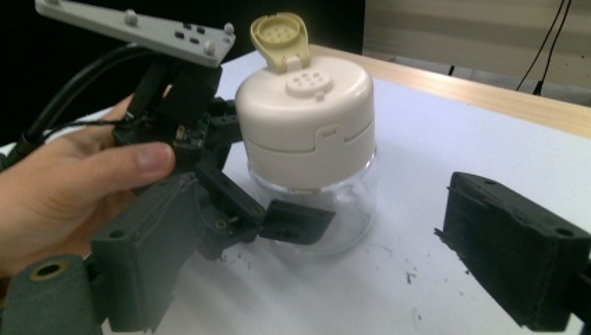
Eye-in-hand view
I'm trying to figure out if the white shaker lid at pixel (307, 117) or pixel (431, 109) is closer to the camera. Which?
white shaker lid at pixel (307, 117)
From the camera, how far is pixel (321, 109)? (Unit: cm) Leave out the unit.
14.2
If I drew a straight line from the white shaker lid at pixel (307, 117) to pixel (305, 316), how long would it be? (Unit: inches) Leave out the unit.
4.7
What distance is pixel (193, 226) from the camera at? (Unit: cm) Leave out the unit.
9.0
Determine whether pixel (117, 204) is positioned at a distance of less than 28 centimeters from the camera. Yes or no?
yes
